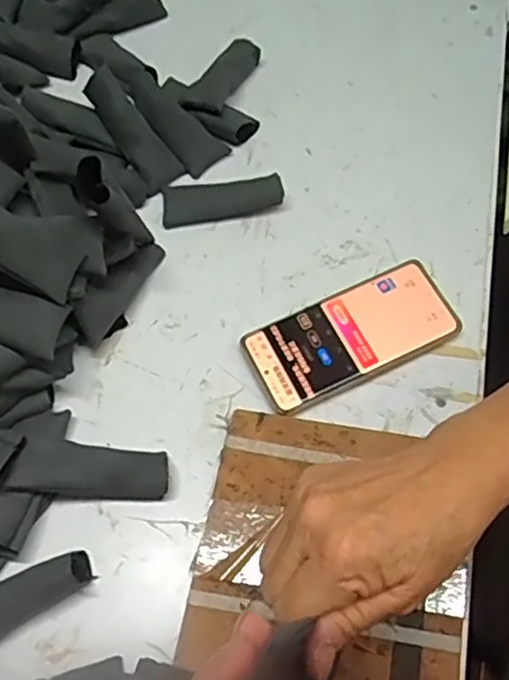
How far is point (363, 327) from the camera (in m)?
0.506
